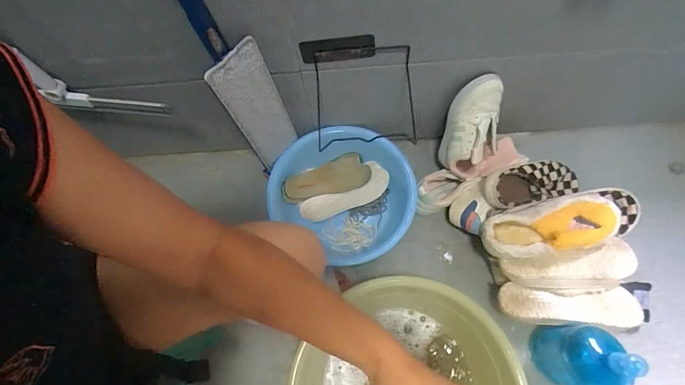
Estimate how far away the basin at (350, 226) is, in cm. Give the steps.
Edge pixels: (265, 196), (417, 196)
Physical span across the line of sight ≈ 37.0 cm
Span in pixels = 417 - 265 = 152 px
Focal length ≈ 350 px
Distance = focal length · physical span / span in pixels = 350 · 37.0 / 152 = 85.2 cm
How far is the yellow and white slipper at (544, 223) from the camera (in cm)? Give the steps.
Edge pixels: (481, 239), (621, 211)
Physical span across the line of sight ≈ 28.0 cm
Span in pixels = √((621 - 481)² + (239 - 211)²) = 143 px
Distance = focal length · physical span / span in pixels = 350 · 28.0 / 143 = 68.5 cm
